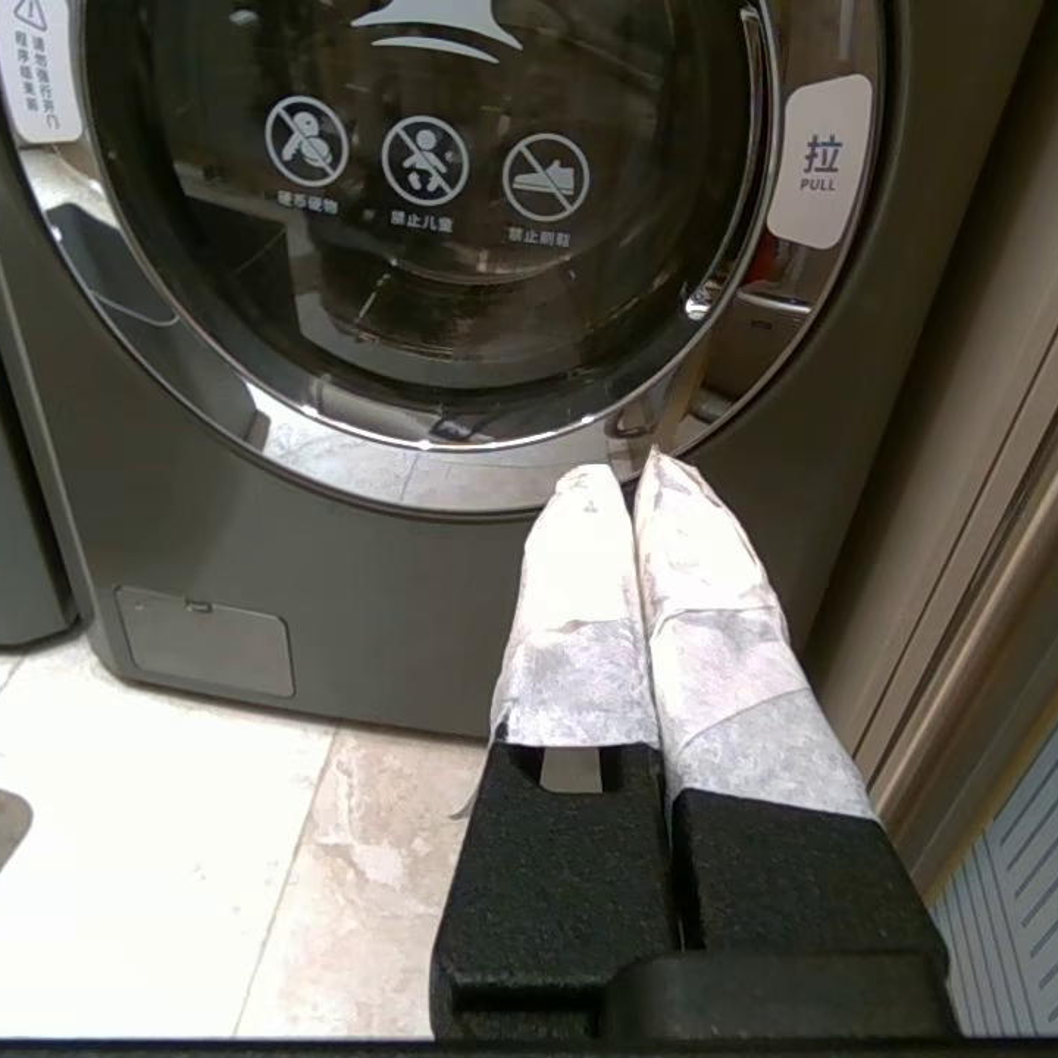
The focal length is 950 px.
Width of the label at (830, 108) please. In mm, please. A rough figure will do. Digits only.
52
Along its longest axis, how long is the label at (830, 108)? In mm, please. A rough figure will do. Digits only.
96
Let me know the depth of the label at (830, 108). In mm, please. A rough figure will do. Digits only.
555
